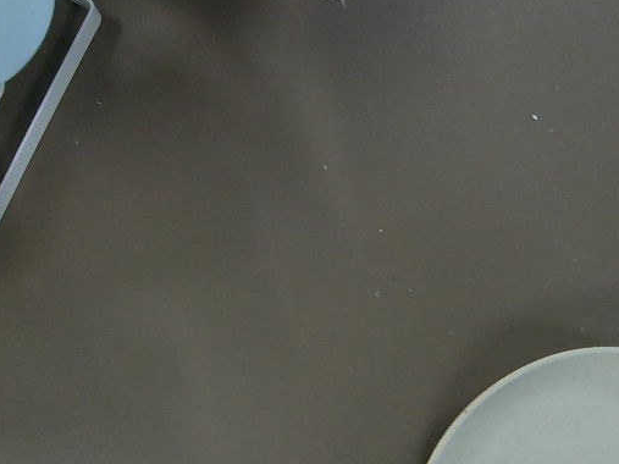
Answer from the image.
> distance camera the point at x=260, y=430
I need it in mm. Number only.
293
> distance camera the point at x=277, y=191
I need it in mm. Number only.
303
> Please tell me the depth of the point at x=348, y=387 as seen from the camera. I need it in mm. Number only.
299
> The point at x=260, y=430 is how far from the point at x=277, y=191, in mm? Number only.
126
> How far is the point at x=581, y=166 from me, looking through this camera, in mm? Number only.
320
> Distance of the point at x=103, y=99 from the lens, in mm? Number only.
298
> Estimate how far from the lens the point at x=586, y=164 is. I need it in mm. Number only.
320
